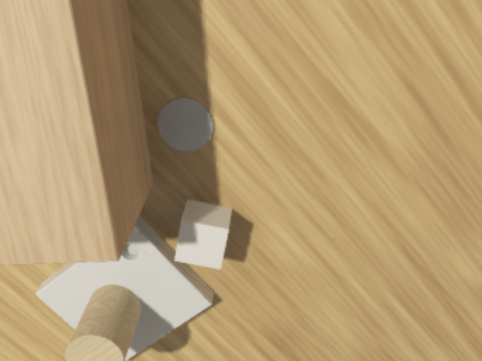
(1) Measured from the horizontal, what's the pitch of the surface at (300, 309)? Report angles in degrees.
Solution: 0°
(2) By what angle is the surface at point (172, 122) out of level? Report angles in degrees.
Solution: 0°
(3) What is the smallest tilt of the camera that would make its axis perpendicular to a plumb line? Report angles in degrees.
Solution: 66°
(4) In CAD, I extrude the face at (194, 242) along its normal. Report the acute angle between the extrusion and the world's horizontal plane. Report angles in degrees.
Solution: 90°
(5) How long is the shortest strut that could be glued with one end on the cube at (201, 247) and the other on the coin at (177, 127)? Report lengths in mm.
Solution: 25 mm
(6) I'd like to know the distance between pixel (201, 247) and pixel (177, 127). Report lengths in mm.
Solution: 56 mm
